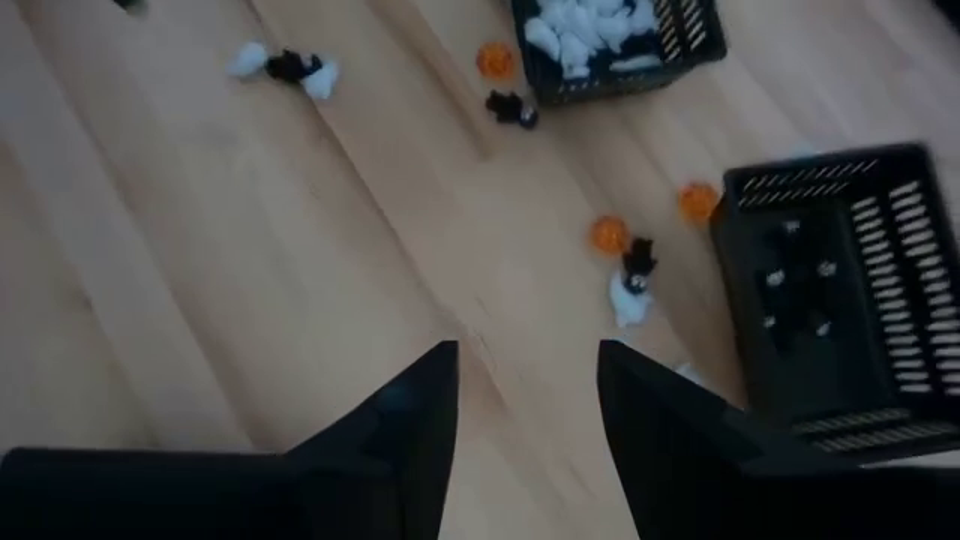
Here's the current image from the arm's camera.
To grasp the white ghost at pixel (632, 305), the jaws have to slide right.
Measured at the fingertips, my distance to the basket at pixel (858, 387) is 28.2cm.
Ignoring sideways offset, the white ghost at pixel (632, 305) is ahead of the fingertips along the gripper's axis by 17.0cm.
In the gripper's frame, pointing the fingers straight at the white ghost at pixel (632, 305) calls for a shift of 7.8cm to the right and 6.6cm down.
